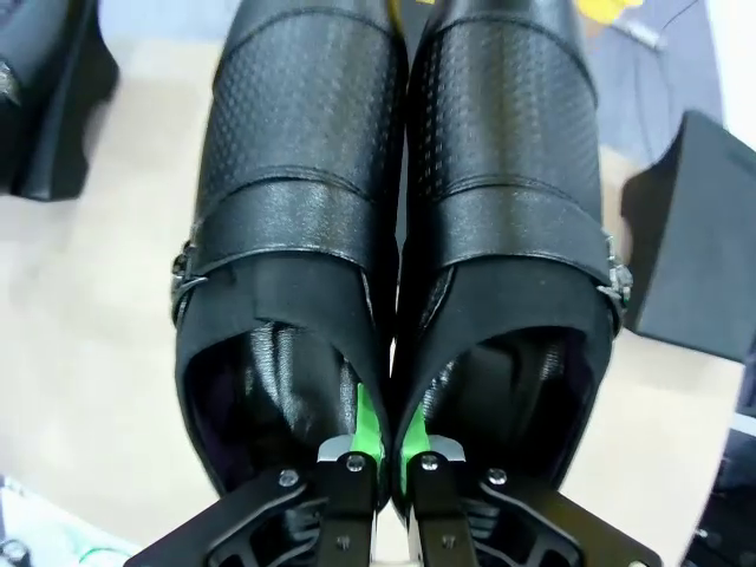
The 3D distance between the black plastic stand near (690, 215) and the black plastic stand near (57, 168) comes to 64.8 cm.
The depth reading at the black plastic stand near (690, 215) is 34.3 cm.
